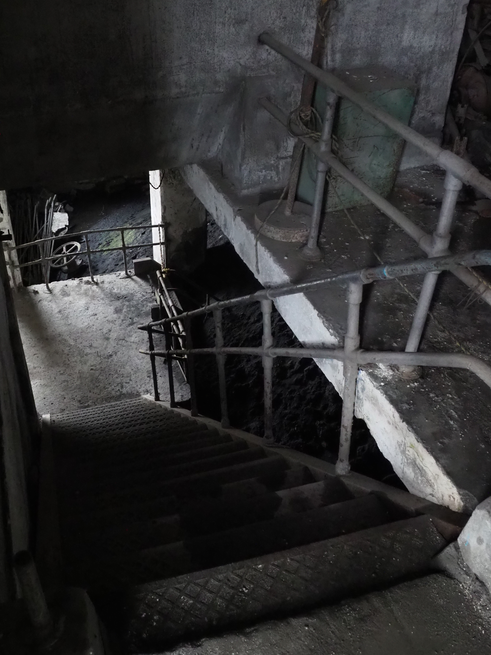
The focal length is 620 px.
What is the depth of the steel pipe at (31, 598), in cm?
141.1
